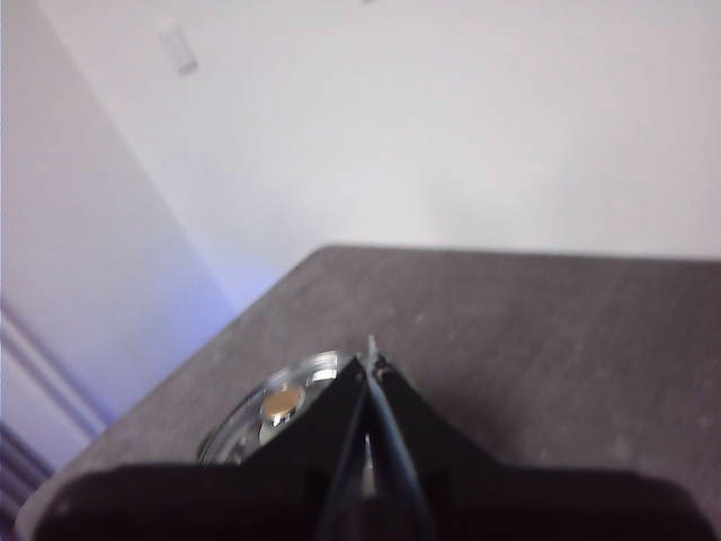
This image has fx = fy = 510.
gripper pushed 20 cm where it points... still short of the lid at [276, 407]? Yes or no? Yes.
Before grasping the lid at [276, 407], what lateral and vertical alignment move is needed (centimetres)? 8.8 cm to the left, then 22.6 cm down.
